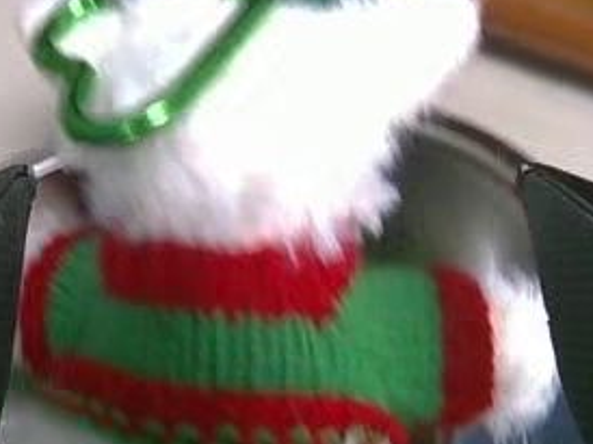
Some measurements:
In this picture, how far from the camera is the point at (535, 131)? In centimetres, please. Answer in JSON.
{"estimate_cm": 22.4}
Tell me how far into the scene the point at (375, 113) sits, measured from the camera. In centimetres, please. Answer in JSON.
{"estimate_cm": 15.0}
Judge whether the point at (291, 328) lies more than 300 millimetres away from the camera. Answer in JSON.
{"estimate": false}
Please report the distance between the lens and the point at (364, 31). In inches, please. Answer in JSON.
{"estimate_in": 5.7}
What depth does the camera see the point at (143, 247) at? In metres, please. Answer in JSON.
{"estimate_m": 0.148}
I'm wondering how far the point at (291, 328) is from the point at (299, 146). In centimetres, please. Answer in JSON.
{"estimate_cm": 3.0}
